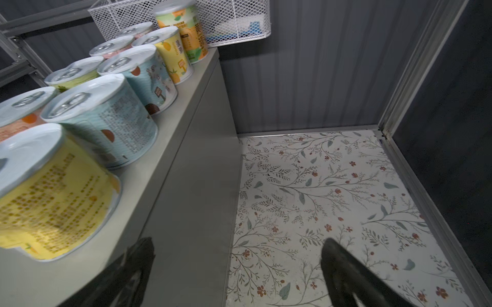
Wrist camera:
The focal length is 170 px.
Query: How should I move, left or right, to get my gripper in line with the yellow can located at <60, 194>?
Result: left
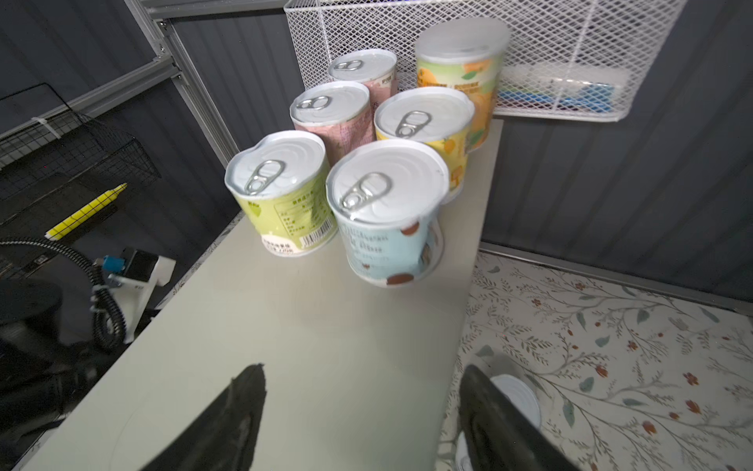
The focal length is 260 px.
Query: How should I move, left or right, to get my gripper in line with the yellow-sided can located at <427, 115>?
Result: right
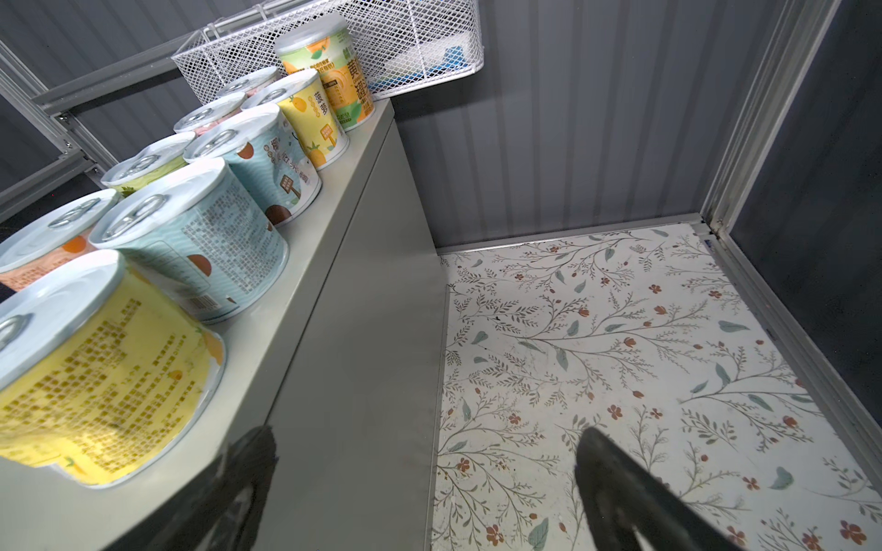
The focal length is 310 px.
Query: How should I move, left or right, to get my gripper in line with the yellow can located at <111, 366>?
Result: left
